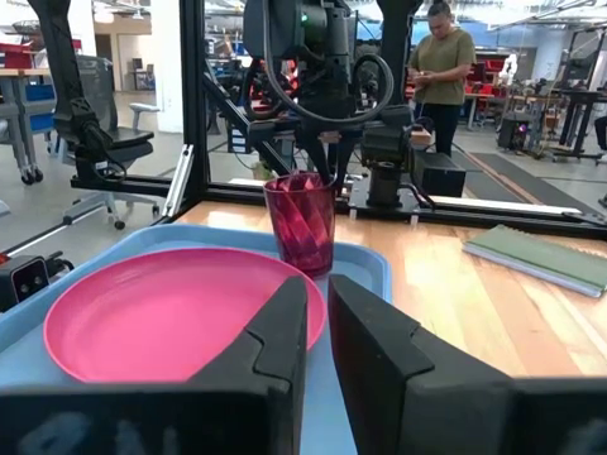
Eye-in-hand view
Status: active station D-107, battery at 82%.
If I'm looking through this camera, how far away is the spot at pixel (166, 56)? No need to be exact. Say it as you would aloud.
=> Fourteen feet
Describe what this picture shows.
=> A dark gripper is held over tableware and a blue tray on a wooden table, with another robot arm behind it in a workshop-like room.
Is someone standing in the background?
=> Yes, a person is standing in the background.
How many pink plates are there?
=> There is one pink plate.
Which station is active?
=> The active station is D-107.
